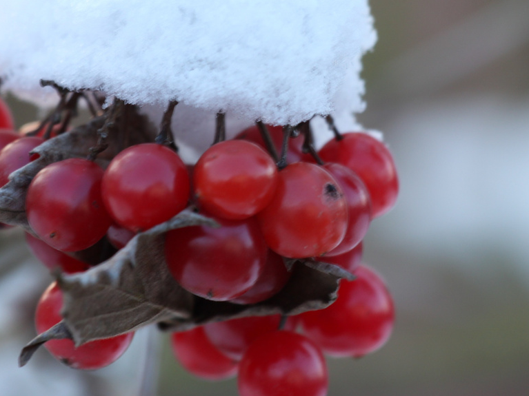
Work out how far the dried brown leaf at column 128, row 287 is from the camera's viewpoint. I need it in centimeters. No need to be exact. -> It's about 9 cm away.
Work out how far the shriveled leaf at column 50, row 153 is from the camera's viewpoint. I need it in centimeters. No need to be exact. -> It's about 10 cm away.
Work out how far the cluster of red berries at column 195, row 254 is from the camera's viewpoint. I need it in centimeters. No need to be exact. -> It's about 10 cm away.
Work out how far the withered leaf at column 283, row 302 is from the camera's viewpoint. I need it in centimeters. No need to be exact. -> It's about 10 cm away.
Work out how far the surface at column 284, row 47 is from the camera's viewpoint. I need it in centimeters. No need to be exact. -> It's about 10 cm away.
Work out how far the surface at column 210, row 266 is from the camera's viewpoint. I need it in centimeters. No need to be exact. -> It's about 10 cm away.
